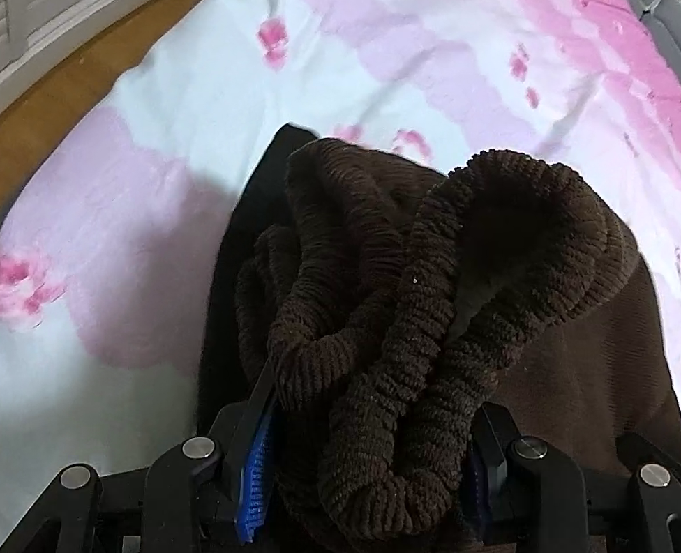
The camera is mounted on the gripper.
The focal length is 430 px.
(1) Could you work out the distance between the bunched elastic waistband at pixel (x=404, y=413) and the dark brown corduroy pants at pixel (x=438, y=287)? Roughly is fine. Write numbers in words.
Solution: Three centimetres
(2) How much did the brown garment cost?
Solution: The photo can't tell us its price.
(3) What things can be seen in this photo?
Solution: Dark brown clothing, floral bedding, a black gripper with blue pads, and some wood flooring.
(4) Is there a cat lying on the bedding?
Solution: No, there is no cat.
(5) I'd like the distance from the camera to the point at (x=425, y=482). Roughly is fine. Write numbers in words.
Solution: Eight centimetres
